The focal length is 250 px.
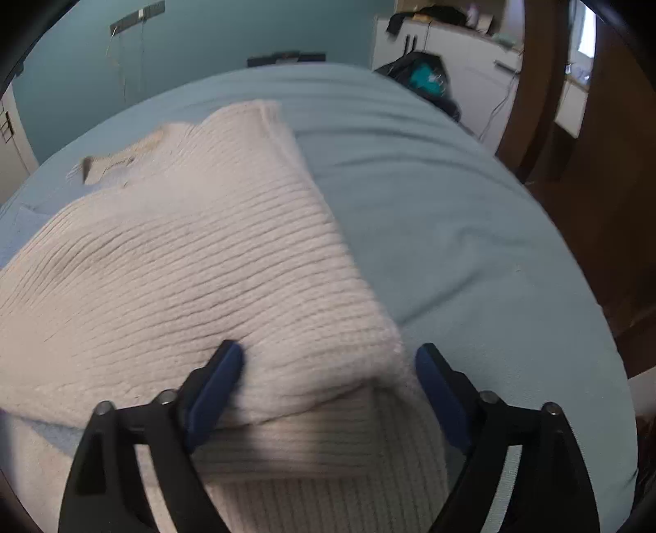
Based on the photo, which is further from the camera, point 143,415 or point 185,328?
point 185,328

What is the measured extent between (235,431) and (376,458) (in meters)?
0.064

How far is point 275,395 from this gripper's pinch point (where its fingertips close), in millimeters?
44

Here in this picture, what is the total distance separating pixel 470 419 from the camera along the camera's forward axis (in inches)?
2.45

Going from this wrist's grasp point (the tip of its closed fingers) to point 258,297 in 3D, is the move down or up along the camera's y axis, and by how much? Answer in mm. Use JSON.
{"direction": "up", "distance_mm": 28}

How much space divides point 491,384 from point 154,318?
8.89 inches

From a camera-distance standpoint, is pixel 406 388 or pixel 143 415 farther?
pixel 406 388

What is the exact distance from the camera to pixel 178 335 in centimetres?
11.2

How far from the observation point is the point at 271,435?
91 mm

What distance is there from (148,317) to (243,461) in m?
0.092

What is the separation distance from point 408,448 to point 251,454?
7.1cm

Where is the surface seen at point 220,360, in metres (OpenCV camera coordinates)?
(-0.045, 0.032, 0.091)

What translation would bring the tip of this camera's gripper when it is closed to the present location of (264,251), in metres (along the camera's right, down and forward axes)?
(-0.039, -0.053, 0.005)

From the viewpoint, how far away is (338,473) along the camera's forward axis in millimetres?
87

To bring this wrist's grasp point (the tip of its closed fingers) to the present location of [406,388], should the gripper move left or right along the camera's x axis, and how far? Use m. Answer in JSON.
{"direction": "right", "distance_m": 0.033}

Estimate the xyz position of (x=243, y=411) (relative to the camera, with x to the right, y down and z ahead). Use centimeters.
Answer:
(-3.8, 5.5, 9.2)

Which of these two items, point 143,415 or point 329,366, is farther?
point 329,366

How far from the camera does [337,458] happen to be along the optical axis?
0.292 ft

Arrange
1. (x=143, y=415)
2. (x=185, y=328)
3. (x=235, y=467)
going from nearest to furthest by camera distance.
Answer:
1. (x=143, y=415)
2. (x=235, y=467)
3. (x=185, y=328)

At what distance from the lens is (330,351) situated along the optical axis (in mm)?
103

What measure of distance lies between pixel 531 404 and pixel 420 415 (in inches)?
5.06

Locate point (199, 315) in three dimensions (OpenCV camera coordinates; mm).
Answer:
(-70, 17, 117)

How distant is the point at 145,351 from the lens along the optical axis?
0.345 feet

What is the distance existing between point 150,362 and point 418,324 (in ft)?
0.558

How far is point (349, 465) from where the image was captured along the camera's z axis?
89 mm

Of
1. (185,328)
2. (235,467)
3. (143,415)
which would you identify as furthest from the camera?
(185,328)

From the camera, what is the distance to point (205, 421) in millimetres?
67
